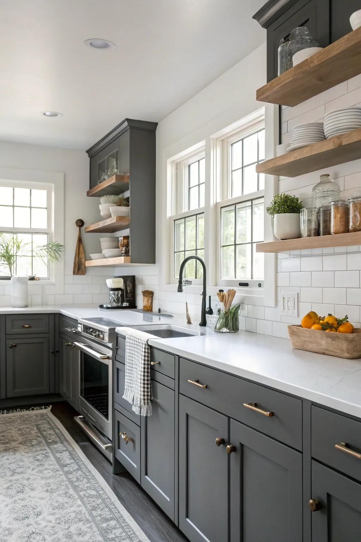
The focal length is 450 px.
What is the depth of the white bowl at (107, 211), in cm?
455.5
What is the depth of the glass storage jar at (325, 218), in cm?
200.4
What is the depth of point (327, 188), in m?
2.094
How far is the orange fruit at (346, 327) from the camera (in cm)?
187.0
